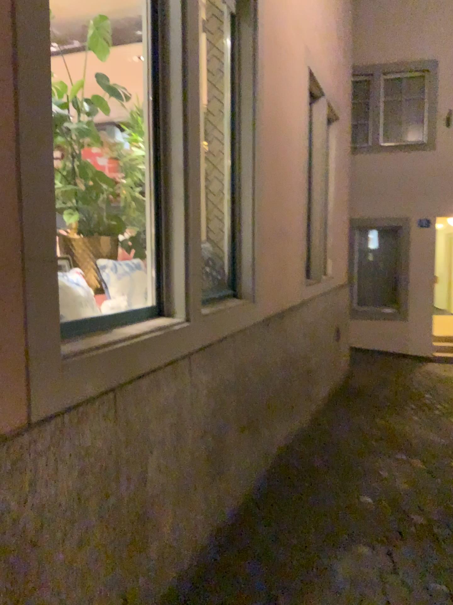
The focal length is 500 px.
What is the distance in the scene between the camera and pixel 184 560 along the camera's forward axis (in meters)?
2.26

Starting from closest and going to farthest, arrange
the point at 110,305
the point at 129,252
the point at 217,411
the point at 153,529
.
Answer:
the point at 153,529, the point at 110,305, the point at 217,411, the point at 129,252

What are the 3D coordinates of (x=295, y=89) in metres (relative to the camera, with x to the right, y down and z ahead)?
(0.57, -1.69, 4.15)

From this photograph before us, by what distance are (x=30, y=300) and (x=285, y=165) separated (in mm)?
2947

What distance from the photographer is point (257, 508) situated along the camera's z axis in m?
3.11

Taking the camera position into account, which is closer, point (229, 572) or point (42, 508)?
point (42, 508)

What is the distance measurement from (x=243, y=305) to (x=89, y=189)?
1.14 m

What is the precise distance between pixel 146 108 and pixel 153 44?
0.28 meters

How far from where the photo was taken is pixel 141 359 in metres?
1.93

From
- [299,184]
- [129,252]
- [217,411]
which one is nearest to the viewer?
[217,411]

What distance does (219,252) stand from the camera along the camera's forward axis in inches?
126

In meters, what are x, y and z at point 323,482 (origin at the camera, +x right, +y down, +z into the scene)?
(0.70, 1.33, 3.60)

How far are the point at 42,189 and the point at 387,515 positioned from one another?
9.34ft

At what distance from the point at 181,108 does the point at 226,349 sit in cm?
126

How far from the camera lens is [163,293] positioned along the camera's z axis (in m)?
2.37

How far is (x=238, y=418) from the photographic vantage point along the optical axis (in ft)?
9.71

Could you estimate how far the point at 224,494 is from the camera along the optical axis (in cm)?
273

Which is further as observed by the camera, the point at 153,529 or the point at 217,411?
the point at 217,411

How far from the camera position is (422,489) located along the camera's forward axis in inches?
141

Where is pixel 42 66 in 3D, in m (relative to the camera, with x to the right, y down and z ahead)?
(-0.49, -0.61, 1.35)

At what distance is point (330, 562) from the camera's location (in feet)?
8.40

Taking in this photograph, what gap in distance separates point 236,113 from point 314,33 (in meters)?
2.14

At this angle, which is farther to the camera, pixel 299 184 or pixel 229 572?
pixel 299 184
